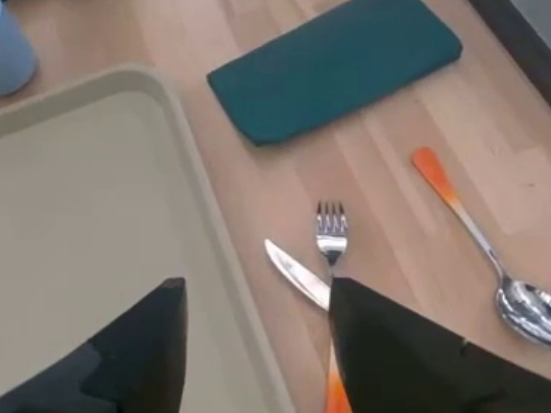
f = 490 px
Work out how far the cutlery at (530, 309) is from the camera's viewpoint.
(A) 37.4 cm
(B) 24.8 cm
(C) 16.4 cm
A
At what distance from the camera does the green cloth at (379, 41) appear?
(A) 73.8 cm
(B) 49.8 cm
B
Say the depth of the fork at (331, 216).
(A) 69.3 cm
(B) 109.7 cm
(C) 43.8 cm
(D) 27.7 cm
C
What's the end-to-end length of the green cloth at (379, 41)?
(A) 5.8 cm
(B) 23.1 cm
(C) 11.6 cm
B
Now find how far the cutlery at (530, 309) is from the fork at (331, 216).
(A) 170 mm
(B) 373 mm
A
